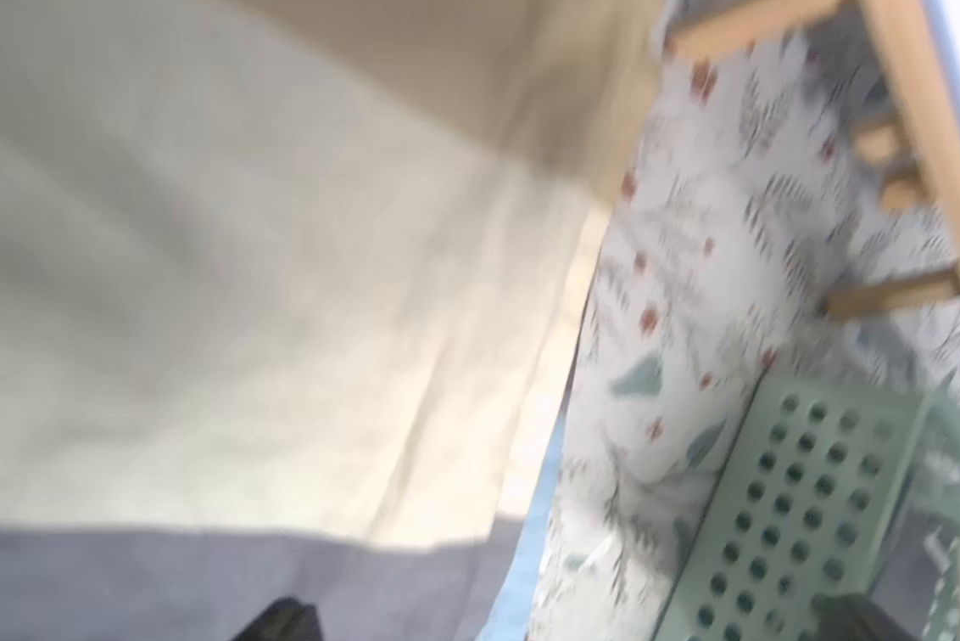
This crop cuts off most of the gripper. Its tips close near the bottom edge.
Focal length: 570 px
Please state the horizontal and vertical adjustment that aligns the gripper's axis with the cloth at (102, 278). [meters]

0.110 to the left; 0.032 up

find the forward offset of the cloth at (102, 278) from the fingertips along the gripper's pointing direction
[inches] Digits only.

2.4

